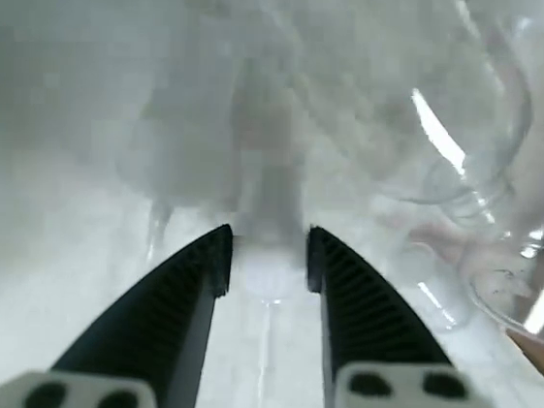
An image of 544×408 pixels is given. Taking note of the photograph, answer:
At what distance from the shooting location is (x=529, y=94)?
0.445ft

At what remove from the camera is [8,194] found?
144 mm

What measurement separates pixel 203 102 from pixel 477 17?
0.086 meters

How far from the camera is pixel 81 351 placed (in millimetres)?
90

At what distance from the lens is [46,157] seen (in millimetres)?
140

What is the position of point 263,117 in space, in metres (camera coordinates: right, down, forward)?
(-0.003, -0.029, 0.145)

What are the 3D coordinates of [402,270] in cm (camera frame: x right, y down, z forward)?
(4.7, 2.4, 15.9)

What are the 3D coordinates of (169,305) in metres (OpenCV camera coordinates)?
(-0.024, 0.024, 0.104)

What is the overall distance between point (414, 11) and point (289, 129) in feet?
0.168

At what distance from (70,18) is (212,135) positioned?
0.053 m

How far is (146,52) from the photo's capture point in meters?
0.131

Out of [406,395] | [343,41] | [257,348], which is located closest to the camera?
[406,395]

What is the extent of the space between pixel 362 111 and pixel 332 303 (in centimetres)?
6.8

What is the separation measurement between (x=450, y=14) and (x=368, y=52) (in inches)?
0.99

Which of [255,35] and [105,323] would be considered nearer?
[105,323]

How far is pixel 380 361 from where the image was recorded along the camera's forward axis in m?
0.087

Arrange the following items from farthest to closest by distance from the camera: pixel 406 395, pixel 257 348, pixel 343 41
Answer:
pixel 257 348
pixel 343 41
pixel 406 395

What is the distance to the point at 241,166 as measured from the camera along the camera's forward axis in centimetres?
15.1

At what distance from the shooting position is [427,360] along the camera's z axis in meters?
0.086

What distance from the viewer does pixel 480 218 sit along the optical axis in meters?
0.152

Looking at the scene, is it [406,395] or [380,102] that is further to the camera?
[380,102]

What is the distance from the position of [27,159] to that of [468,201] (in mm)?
146

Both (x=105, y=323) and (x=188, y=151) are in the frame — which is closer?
(x=105, y=323)
